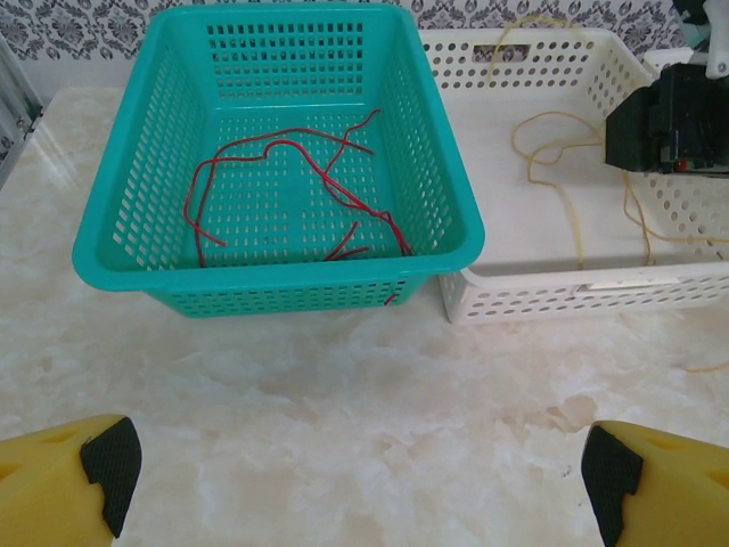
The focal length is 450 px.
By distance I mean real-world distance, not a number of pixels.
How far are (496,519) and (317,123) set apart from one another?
425mm

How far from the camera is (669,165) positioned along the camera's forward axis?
11.80 inches

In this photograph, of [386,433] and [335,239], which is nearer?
[386,433]

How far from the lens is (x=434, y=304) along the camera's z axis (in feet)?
1.260

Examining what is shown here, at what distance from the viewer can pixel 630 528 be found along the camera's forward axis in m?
0.079

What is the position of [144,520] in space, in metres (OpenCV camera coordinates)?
(-0.137, 0.157, 0.286)

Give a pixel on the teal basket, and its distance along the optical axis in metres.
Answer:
(275, 299), 0.333 metres

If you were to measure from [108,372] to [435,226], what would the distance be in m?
0.274

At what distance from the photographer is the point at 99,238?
0.282 m

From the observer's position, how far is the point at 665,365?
1.180 ft

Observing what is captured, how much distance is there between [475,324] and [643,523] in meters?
0.300

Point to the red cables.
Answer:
(280, 141)

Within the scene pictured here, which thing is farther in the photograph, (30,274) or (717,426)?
(30,274)

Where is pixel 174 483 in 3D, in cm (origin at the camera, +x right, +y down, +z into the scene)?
(-12.2, 13.9, 29.9)

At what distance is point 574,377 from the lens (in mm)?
351

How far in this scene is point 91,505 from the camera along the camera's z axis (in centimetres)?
8.0

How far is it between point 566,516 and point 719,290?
0.224 m

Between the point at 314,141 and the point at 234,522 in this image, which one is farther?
the point at 314,141

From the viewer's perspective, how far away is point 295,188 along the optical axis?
1.492ft
